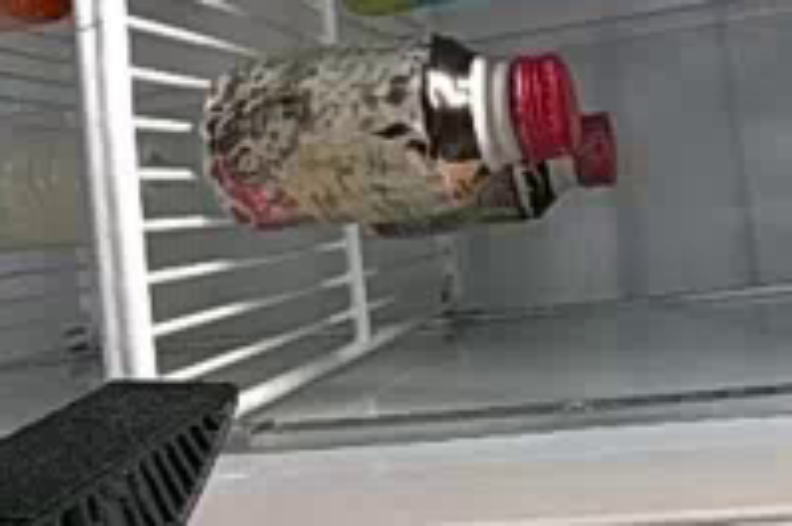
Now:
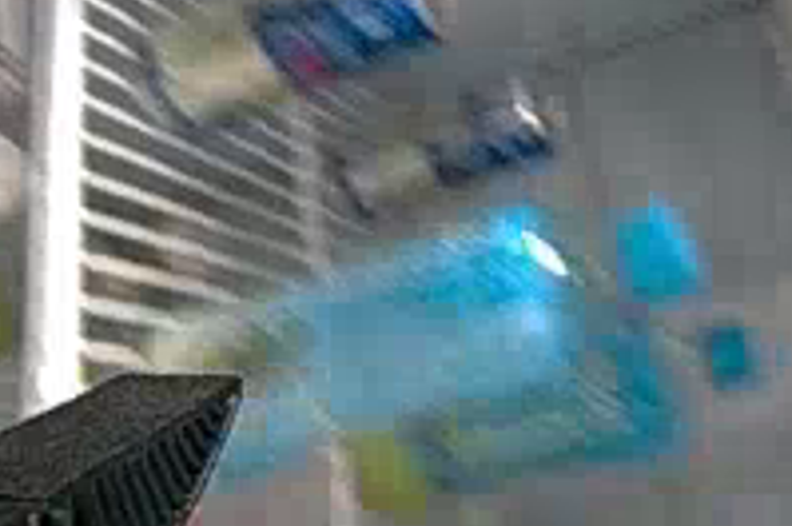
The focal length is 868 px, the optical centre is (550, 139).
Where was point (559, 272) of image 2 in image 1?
out of view
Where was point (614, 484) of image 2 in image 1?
[552, 41]
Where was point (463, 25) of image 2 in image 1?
out of view
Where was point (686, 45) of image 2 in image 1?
out of view
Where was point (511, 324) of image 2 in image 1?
out of view
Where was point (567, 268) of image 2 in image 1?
out of view
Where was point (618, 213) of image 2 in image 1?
out of view
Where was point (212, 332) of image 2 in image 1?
out of view
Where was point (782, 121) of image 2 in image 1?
out of view
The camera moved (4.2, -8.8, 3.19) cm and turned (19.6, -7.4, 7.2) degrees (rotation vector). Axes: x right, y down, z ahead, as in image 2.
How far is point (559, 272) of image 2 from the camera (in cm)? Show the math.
In image 1: out of view, so can't triangulate
Depth: about 28.5 cm
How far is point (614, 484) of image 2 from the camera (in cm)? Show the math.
In image 1: (552, 41)
Lens distortion: small
Without the rotation = (552, 41) rotated by (-19.6, 7.4, -7.2) degrees = (673, 335)
Parallax in y = 335 - 484 = -149 px
Pixels from centre = 335 - 139 = 196 px
Depth = (focal length * move down - pixels from centre * move ahead) / parallax = (868 * (-8.8) - 196 * 3.19) / (-149) = (-7638.4 - 625.24) / (-149) = -8263.64 / (-149) = 55.5 cm
